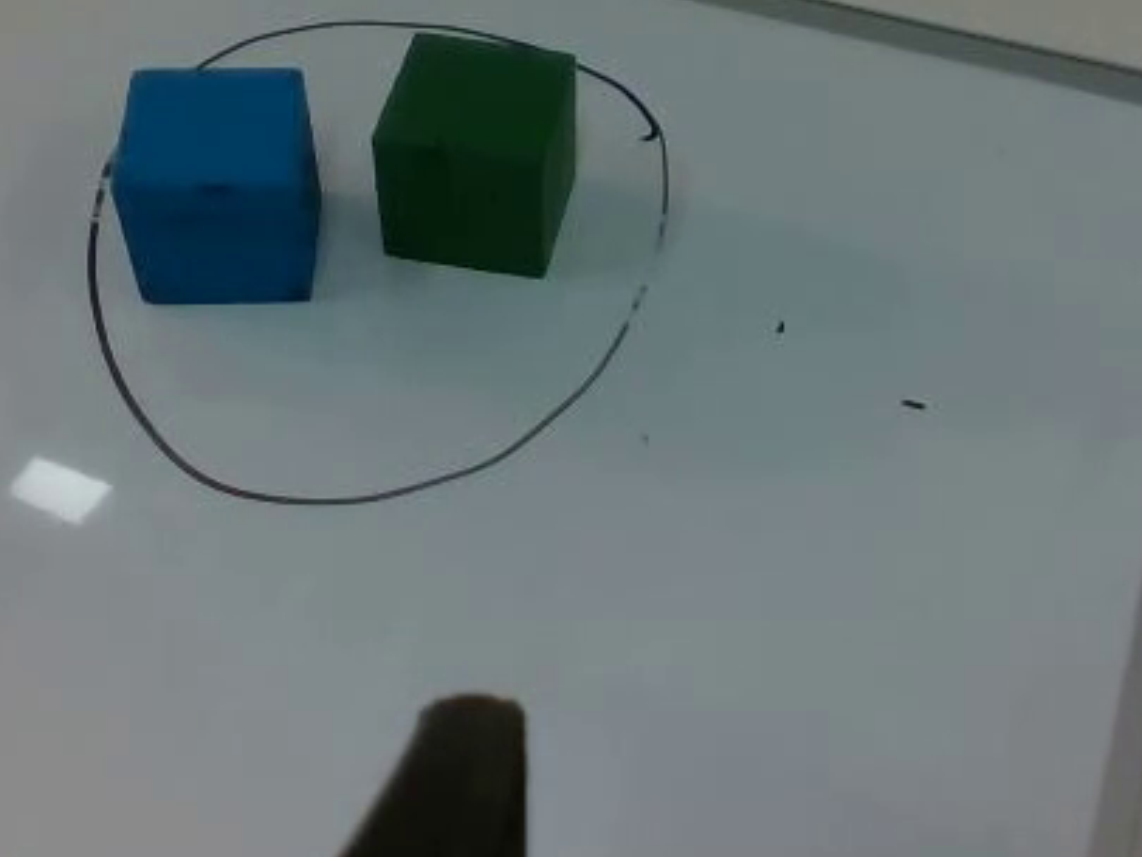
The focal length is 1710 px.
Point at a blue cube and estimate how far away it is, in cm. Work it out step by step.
Position in the image: (215, 176)
Edge pixels: (214, 73), (219, 304)
Apparent size = √((219 - 214)² + (304 - 73)²) = 231 px
True size ≈ 6.6 cm
Depth = focal length × true size / apparent size = 1710 × 6.6 / 231 = 48.9 cm
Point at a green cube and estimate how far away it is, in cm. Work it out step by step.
Position in the image: (475, 142)
Edge pixels: (459, 264), (488, 43)
Apparent size = √((488 - 459)² + (264 - 43)²) = 223 px
True size ≈ 6.5 cm
Depth = focal length × true size / apparent size = 1710 × 6.5 / 223 = 49.8 cm
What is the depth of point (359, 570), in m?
0.44
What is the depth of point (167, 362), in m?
0.49
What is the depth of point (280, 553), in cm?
44.6
